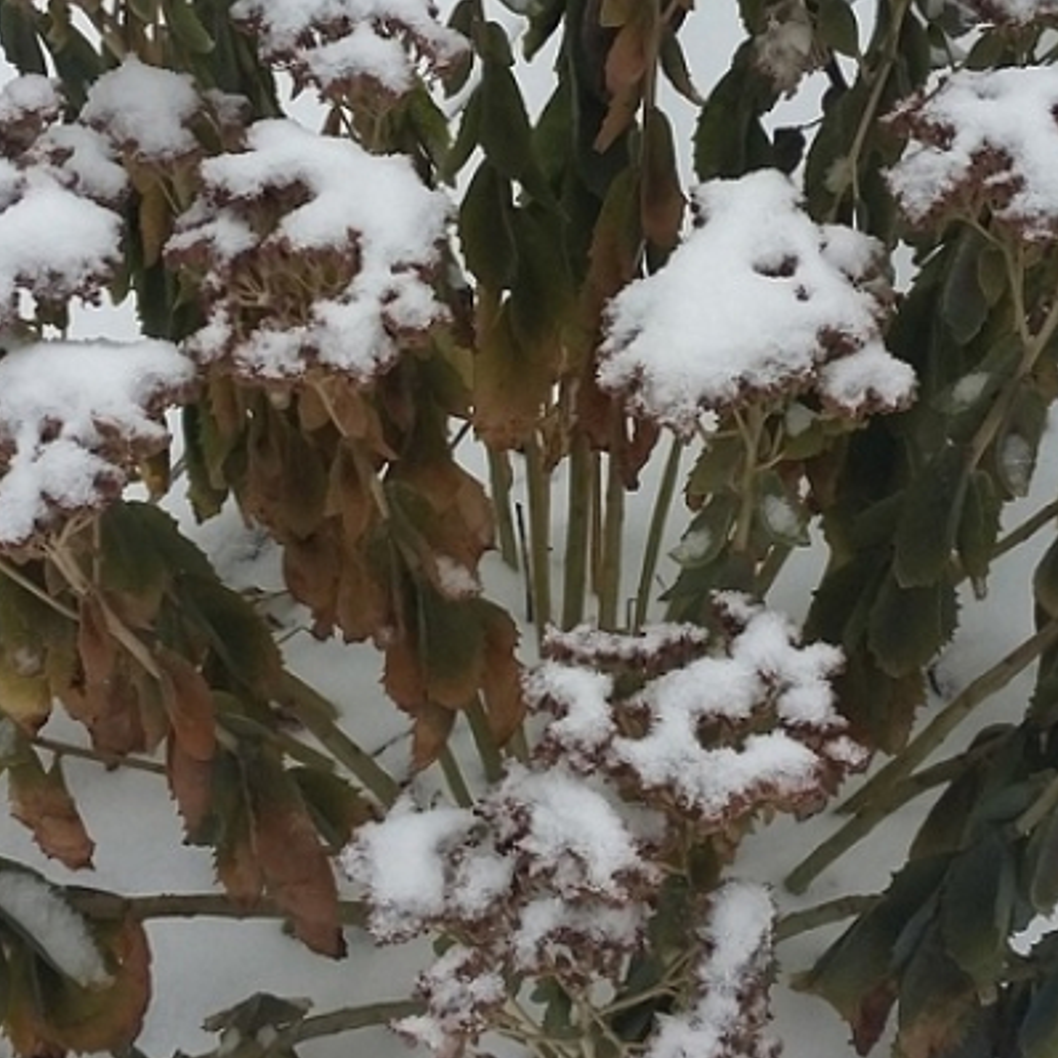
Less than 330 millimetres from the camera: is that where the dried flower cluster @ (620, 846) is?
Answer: no
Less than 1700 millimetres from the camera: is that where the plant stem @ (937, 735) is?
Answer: yes
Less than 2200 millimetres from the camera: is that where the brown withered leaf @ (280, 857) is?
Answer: yes
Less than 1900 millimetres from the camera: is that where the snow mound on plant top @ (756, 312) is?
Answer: yes
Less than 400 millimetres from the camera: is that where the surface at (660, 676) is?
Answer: no
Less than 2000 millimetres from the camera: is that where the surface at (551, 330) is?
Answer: yes
